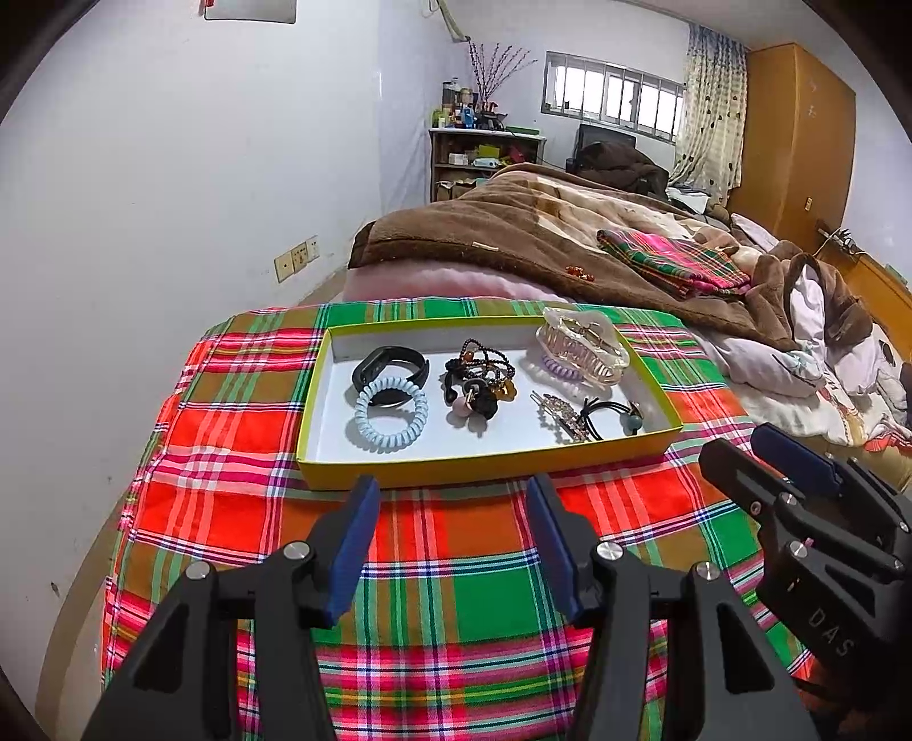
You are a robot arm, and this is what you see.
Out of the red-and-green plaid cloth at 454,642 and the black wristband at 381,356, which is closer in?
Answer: the red-and-green plaid cloth
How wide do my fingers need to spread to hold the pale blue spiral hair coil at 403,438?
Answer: 0.053 m
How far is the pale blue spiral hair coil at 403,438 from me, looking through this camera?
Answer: 0.245 m
